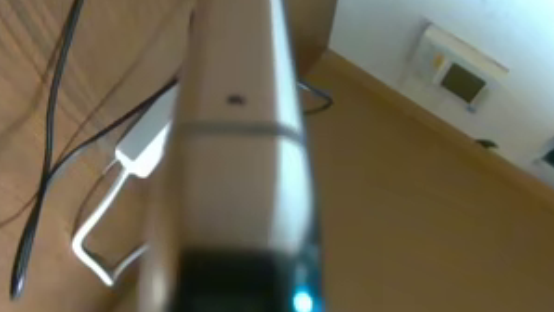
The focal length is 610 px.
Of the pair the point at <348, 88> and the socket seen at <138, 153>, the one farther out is the point at <348, 88>.
